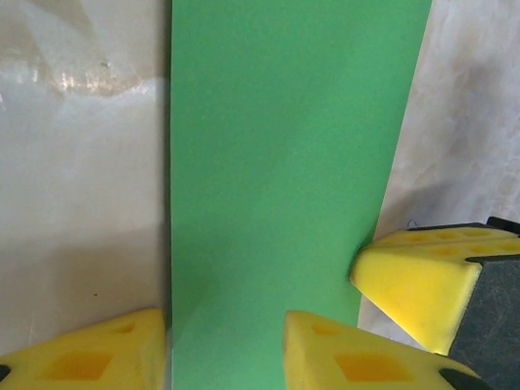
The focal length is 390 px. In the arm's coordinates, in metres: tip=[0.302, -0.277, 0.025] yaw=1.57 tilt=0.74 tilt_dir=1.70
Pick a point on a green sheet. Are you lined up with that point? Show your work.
Green sheet: at (296, 42)
Where the gripper would land if it went straight down: (198, 308)
Offset right in the picture ≈ 0.030 m
Offset up in the picture ≈ 0.065 m
Picture right, in the arm's axes = (cos(yaw), sin(yaw)) = (cos(1.57), sin(1.57)) = (0.001, 1.000)
Picture up, in the arm's axes = (-sin(yaw), cos(yaw)) = (-1.000, 0.001)
Move = offset right × picture right + offset up × picture up = 0.030 × (0.001, 1.000) + 0.065 × (-1.000, 0.001) = (-0.065, 0.030) m
Goal = tip + move = (0.302, -0.277) + (-0.065, 0.030) = (0.237, -0.247) m
Distance to move = √((-0.065)² + 0.030²) = 0.072 m
Lined up (within 0.02 m)? 0.072 ≥ 0.02, so no
